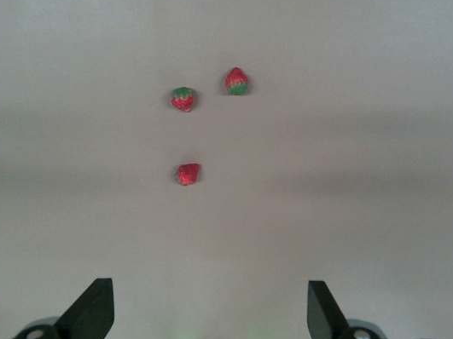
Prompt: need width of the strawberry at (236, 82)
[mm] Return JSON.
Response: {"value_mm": 30}

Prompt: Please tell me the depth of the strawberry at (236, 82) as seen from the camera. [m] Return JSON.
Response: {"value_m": 0.450}

